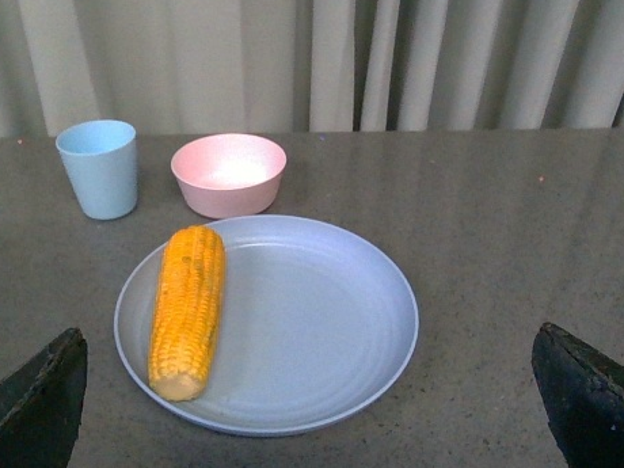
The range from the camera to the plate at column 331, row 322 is 0.425 m.
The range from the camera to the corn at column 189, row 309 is 0.368 m.
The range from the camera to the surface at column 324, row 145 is 0.691 m.
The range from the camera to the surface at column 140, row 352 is 0.370 m.
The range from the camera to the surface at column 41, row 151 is 0.652 m.
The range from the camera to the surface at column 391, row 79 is 0.706 m.
